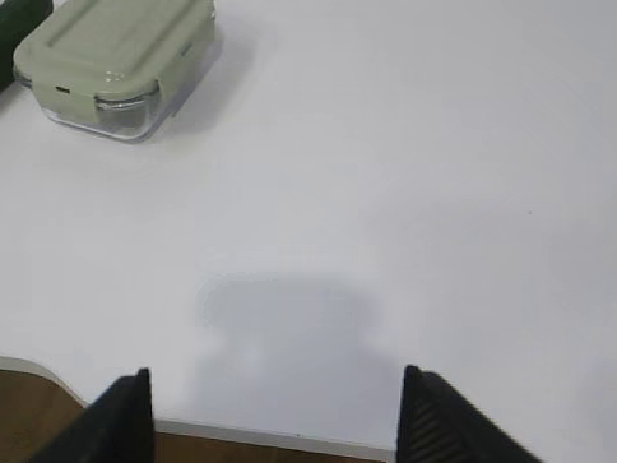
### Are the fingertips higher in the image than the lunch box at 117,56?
No.

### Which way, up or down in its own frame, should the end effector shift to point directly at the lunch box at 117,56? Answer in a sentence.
It's up.

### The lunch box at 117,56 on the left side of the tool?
Yes

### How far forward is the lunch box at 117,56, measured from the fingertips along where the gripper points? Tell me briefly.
The lunch box at 117,56: 32.7 cm.

